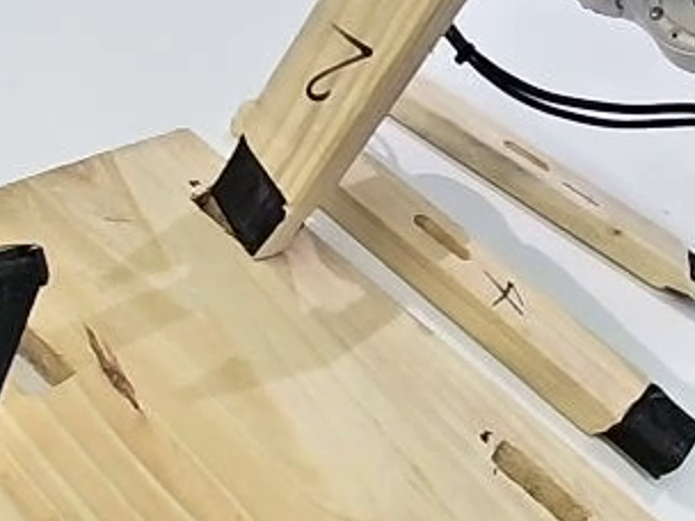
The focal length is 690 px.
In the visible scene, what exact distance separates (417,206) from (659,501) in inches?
6.15

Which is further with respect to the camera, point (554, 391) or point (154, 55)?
point (154, 55)

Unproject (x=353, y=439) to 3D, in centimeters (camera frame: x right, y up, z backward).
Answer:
(0.2, -5.3, -21.1)

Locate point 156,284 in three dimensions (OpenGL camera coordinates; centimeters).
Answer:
(-6.0, -0.7, -22.5)

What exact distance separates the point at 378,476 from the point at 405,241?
11.7cm

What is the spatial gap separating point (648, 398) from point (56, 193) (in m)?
0.237

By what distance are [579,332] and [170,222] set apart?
17.3 cm

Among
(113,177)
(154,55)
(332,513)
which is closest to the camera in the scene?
(332,513)

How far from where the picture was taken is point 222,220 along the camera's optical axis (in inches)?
10.11

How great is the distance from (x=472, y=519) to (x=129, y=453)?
0.324 feet

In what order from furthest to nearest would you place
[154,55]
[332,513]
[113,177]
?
[154,55], [113,177], [332,513]

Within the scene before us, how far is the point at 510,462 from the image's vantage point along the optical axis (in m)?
0.229

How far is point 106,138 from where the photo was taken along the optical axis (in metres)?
0.302

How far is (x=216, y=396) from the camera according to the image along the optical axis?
20.5 cm

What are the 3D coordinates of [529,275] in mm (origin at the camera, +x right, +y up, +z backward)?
(93, -8, -348)

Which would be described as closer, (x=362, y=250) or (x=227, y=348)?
(x=227, y=348)

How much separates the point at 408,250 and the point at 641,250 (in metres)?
0.157

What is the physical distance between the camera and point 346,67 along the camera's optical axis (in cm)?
21.7

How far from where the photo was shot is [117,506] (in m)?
0.175

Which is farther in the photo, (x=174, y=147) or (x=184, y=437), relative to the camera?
(x=174, y=147)

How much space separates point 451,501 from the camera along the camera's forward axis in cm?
20.9

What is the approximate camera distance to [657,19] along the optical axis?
11.64 inches

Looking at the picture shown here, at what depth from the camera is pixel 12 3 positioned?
0.341m
